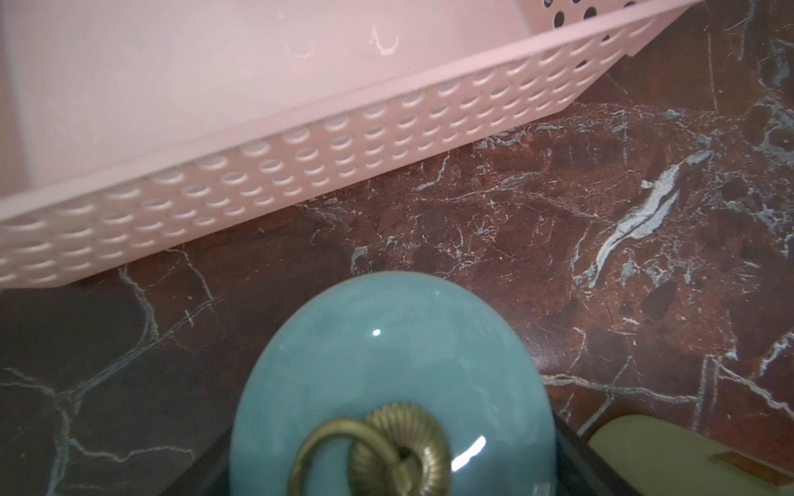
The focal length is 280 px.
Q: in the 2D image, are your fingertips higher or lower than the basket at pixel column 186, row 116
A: The fingertips are lower in the 2D image.
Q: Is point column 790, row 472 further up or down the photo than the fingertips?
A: Point column 790, row 472 is further down in the photo.
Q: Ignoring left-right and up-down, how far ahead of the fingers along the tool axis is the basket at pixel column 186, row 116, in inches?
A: Depth-wise, along the approach, the basket lies in front of the fingers by 4.6 inches.
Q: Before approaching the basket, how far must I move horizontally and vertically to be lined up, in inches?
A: For the TCP to aim directly at the basket, the required in-plane correction is 4.9 inches left and 3.1 inches up.
